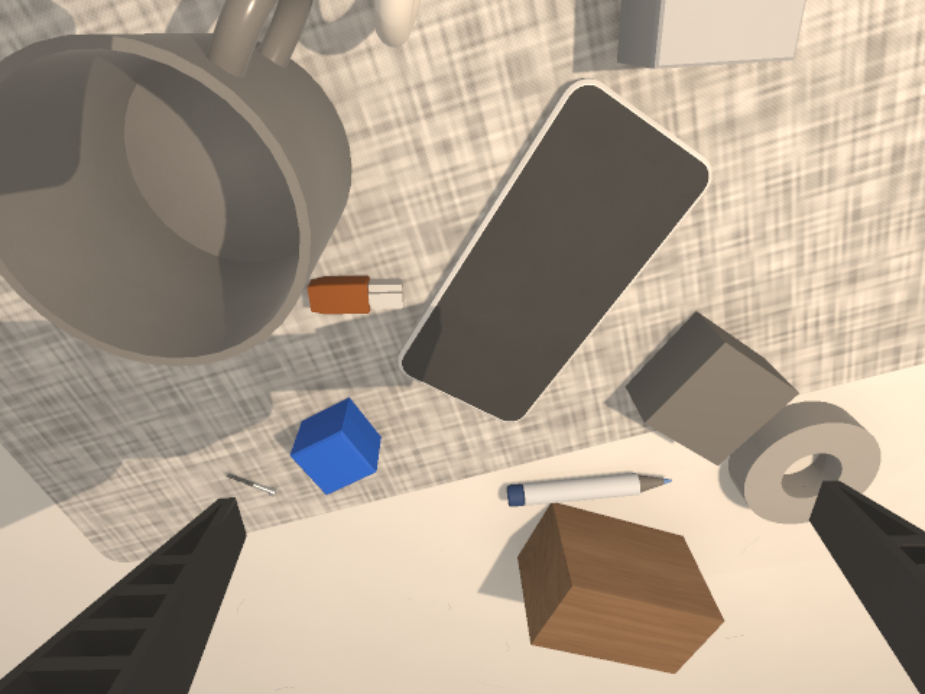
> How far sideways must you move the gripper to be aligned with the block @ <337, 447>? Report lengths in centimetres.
Left: 7.0 centimetres.
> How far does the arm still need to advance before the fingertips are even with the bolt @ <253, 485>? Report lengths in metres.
0.157 metres.
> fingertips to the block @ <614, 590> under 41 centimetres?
Yes.
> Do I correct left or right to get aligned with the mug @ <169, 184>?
Left.
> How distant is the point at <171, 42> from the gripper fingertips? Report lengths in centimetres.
14.4 centimetres.
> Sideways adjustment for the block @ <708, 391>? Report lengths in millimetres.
Right: 101 millimetres.
